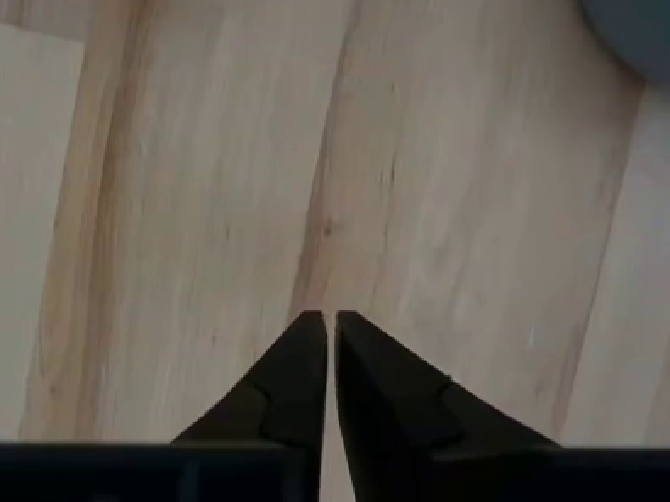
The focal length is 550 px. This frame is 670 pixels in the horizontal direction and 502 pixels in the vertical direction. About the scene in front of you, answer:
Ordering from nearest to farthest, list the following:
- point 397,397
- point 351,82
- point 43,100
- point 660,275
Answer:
point 397,397, point 43,100, point 351,82, point 660,275

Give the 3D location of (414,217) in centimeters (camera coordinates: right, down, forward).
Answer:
(3.2, -1.4, 22.9)

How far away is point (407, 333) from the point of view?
0.766 feet

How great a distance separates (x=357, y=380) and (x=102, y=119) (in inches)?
6.01

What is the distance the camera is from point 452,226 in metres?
0.23

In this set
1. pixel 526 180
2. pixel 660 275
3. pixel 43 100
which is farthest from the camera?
pixel 660 275

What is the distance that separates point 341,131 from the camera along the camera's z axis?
0.22 meters

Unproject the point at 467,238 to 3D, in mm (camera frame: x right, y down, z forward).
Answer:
(55, -5, 237)

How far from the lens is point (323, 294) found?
0.726 ft

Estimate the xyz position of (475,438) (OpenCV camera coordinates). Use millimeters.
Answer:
(15, 20, 61)

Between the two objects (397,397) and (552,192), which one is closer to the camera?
(397,397)

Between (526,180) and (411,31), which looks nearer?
(411,31)

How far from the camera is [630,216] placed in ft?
0.85

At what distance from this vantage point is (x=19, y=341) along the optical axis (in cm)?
19.1

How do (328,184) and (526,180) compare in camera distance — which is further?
(526,180)

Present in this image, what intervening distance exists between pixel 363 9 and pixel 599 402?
0.670 ft

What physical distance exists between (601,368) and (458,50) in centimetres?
15.8

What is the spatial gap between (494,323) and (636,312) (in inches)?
2.88

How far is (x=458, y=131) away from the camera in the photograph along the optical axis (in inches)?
9.08

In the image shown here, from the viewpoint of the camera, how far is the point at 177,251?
0.20 meters

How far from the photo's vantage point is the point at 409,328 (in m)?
0.23

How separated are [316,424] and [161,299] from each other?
15.0cm

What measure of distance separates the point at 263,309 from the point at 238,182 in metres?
0.05
